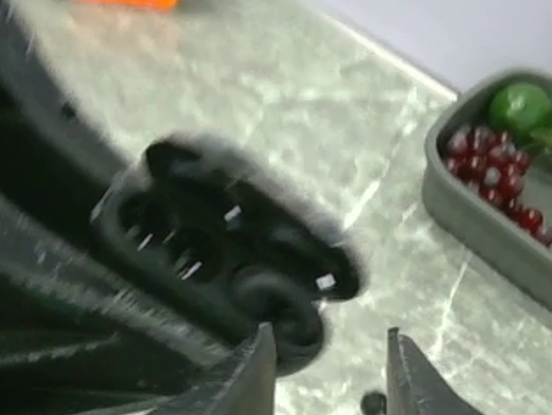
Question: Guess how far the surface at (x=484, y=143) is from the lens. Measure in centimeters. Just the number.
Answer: 64

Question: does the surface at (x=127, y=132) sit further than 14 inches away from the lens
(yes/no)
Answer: Yes.

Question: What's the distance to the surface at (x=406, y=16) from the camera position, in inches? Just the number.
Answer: 31

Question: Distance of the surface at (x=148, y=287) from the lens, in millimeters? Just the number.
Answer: 174

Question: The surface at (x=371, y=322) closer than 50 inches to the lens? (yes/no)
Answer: Yes.

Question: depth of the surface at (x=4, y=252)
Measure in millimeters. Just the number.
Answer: 158

